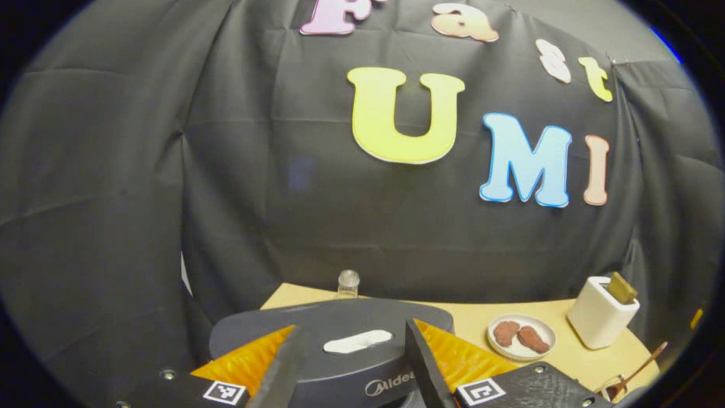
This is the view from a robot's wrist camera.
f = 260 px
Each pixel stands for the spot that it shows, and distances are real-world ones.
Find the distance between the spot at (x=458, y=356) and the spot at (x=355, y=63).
About 816 mm apart.

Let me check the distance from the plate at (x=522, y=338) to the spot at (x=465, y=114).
That's roughly 752 mm.

